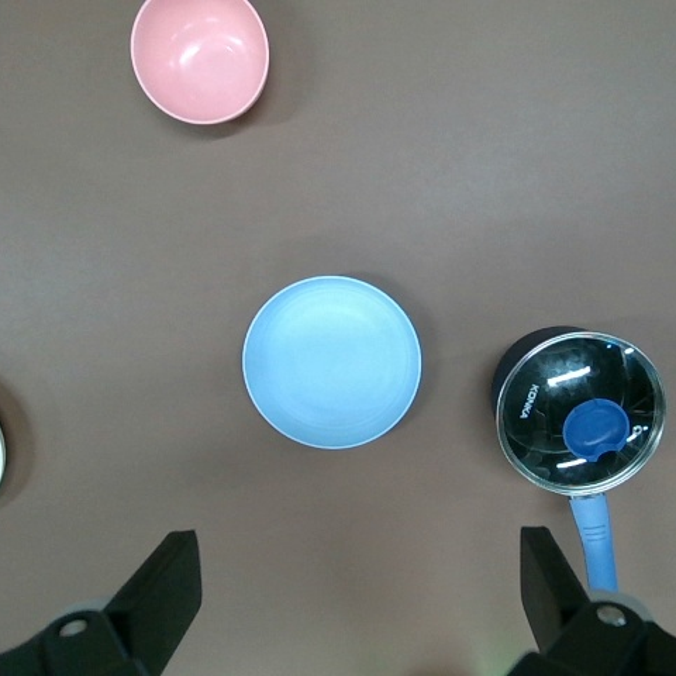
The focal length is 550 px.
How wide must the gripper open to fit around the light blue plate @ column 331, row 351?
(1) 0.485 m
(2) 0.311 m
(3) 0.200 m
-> (3)
